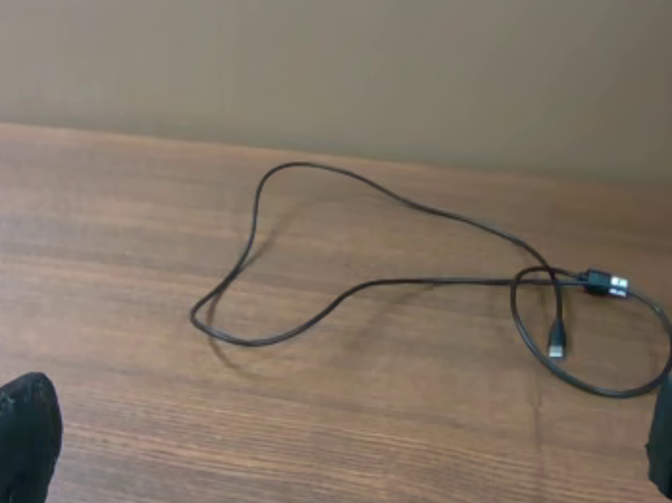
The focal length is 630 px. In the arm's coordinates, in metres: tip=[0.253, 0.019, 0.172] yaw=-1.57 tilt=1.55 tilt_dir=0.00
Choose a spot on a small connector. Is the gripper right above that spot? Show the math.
Small connector: pixel (599, 284)
Where the gripper would land: below the picture
Error right in the picture ≈ 0.175 m
Error up in the picture ≈ 0.302 m
Picture right, in the arm's axes = (cos(yaw), sin(yaw)) = (cos(-1.57), sin(-1.57)) = (0.001, -1.000)
Picture up, in the arm's axes = (-sin(yaw), cos(yaw)) = (1.000, 0.001)
Move = error right × picture right + error up × picture up = 0.175 × (0.001, -1.000) + 0.302 × (1.000, 0.001) = (0.302, -0.175) m
New position = tip + move = (0.253, 0.019) + (0.302, -0.175) = (0.555, -0.156) m
Distance to move = √(0.302² + (-0.175)²) = 0.349 m
Lined up (within 0.02 m)? 0.349 ≥ 0.02, so no
